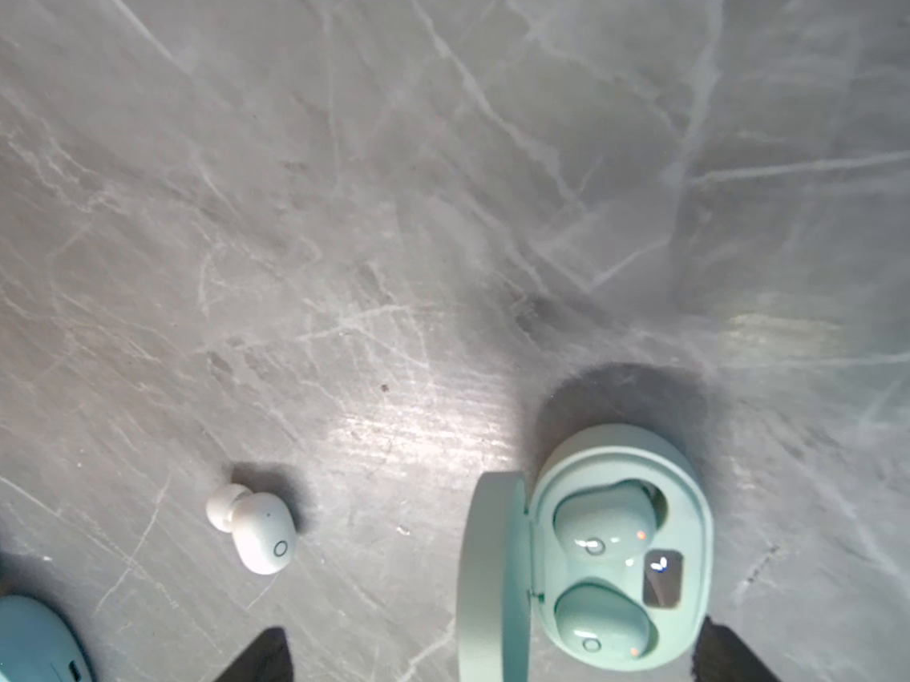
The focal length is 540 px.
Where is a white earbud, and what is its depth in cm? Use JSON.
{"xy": [248, 513], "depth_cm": 14.7}
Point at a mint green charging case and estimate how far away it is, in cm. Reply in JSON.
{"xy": [504, 583], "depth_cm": 9.8}
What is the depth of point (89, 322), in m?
0.15
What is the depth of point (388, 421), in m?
0.14
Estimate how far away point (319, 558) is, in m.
0.16
